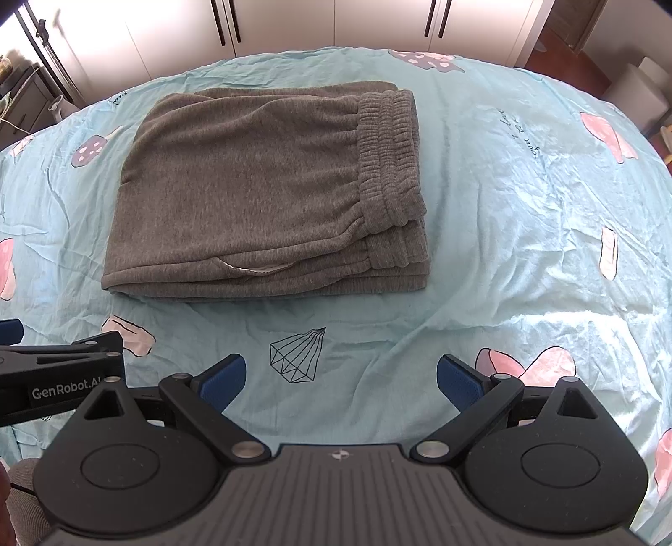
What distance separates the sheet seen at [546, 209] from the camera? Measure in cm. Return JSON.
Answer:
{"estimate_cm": 32.1}
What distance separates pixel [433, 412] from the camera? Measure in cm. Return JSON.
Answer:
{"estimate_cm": 25.4}
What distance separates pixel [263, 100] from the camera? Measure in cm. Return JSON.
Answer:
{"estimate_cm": 28.4}
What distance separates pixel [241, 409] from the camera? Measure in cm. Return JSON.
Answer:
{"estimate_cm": 25.5}
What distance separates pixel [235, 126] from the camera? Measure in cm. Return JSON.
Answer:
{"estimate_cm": 27.4}
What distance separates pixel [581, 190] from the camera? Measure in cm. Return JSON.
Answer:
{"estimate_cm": 33.2}
